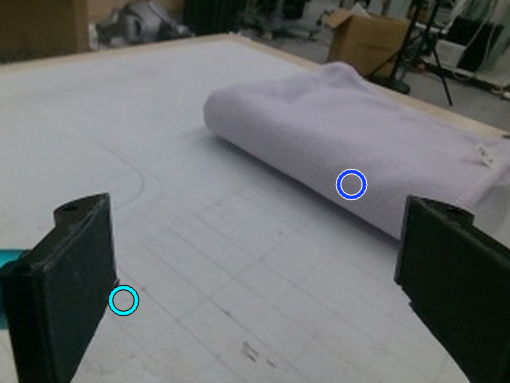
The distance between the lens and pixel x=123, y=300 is 18 centimeters.
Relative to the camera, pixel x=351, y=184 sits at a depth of 25 centimeters.
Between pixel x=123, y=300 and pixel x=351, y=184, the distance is 15 centimeters.
